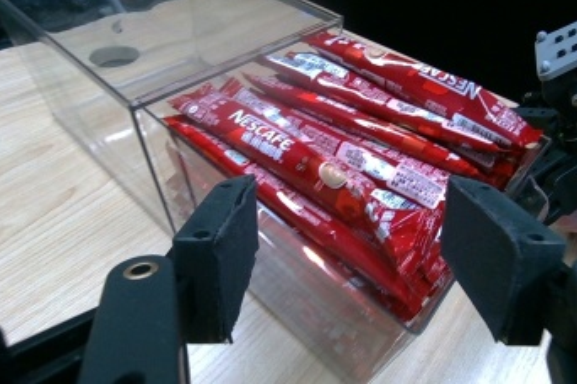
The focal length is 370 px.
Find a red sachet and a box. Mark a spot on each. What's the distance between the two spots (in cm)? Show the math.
Red sachet: pixel (437, 91), depth ≈ 19.6 cm
Box: pixel (122, 42), depth ≈ 32.3 cm
Gap in the image plane ≈ 24.9 cm
Depth gap = 32.3 − 19.6 = 12.7 cm
Distance = √(gap in the image plane² + depth gap²) = √(24.9² + 12.7²) = 28.0 cm
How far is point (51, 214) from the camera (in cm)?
25.0
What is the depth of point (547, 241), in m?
0.069
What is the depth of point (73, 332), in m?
0.061
